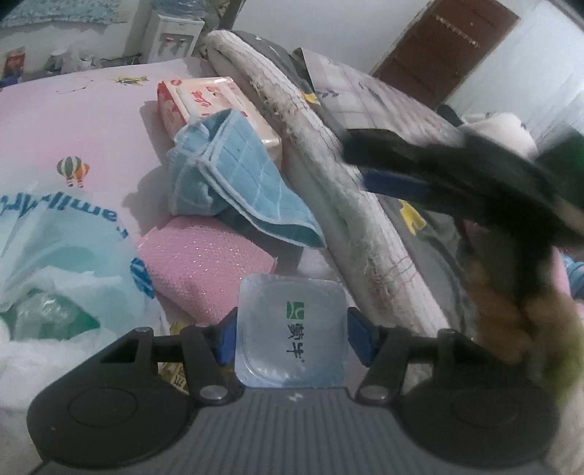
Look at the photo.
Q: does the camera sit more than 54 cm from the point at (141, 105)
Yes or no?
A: no
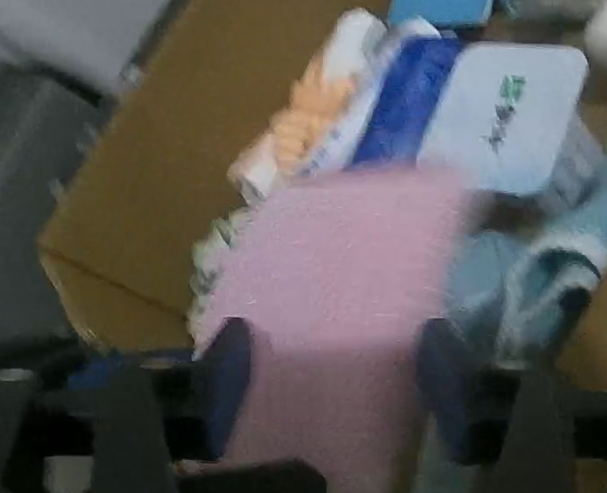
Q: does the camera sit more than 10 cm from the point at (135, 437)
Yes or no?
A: no
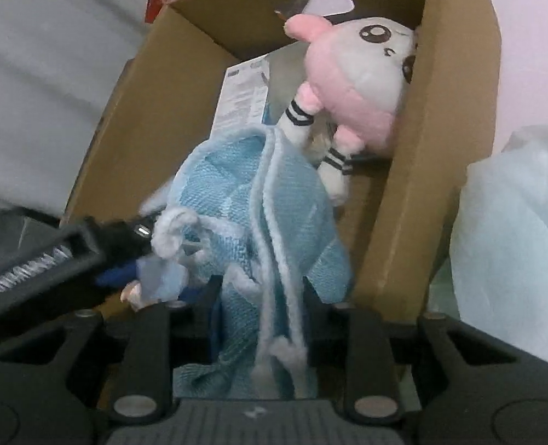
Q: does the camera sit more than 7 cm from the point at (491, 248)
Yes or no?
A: yes
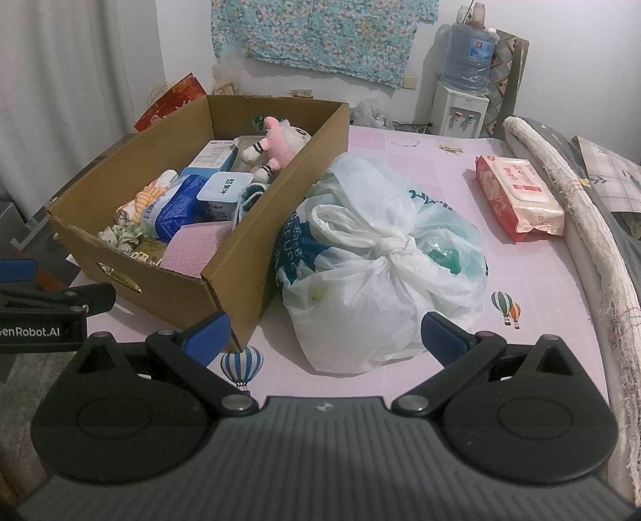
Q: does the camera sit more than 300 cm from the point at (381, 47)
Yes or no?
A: no
